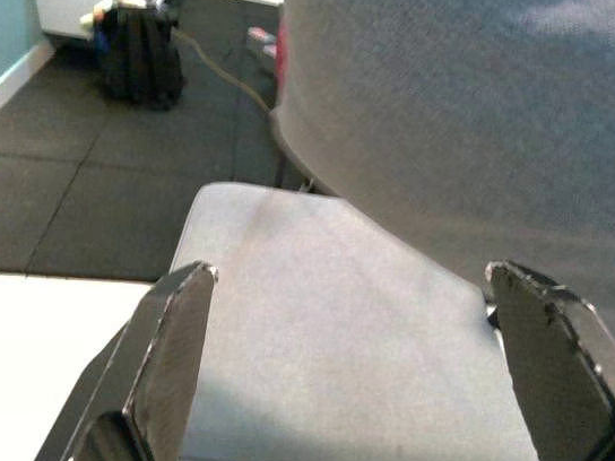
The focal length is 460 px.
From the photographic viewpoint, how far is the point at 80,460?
0.205ft

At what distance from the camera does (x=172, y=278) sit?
0.098 metres

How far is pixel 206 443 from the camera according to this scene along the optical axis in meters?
0.468

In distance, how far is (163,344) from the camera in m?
0.080

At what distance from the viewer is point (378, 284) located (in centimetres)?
63.4

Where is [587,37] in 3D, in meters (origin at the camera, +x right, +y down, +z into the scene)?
(0.072, -0.050, 0.115)

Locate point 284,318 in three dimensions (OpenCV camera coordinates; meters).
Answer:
(-0.029, 0.112, 0.588)

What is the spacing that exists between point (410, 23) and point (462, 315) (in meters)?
0.522

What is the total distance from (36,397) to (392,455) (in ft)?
2.298

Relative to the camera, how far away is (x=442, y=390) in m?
0.494

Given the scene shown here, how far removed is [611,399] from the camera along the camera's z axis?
0.215 ft

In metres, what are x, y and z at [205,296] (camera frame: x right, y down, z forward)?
(-0.024, 0.015, 0.108)

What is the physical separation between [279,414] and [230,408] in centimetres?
5.3

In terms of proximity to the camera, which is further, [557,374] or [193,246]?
[193,246]

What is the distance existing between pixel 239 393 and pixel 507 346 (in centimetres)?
44.0

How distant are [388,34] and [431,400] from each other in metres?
0.439

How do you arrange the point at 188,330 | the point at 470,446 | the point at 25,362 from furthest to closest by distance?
1. the point at 25,362
2. the point at 470,446
3. the point at 188,330

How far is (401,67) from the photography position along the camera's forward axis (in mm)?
133

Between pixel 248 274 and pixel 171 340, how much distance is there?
56.4cm

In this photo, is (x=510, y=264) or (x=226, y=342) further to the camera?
(x=226, y=342)

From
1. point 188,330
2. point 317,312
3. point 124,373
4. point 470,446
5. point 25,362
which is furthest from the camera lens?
point 25,362

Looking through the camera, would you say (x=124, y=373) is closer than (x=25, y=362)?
Yes

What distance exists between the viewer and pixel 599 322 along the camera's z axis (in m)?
0.078
